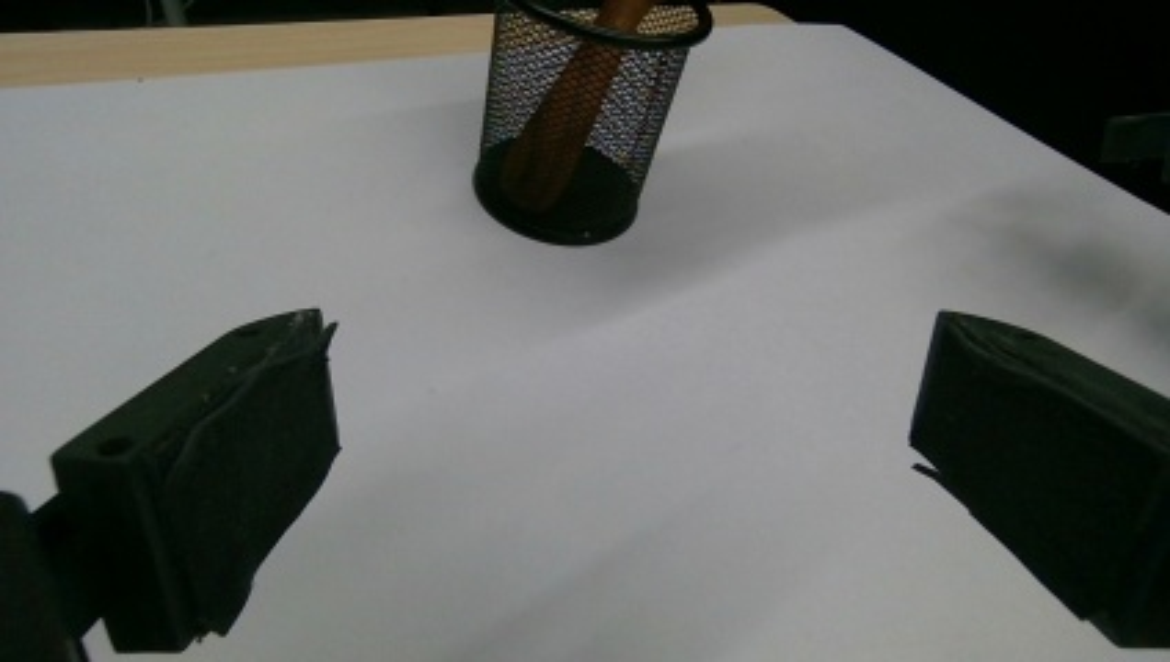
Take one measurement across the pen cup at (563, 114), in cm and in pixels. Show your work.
Physical size ≈ 7.3 cm
Opposite edges: (486, 105), (661, 126)
Size in the image = √((661 - 486)² + (126 - 105)²) = 176 px
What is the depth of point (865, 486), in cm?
22.3
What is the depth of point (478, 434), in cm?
20.2
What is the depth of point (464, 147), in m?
0.311
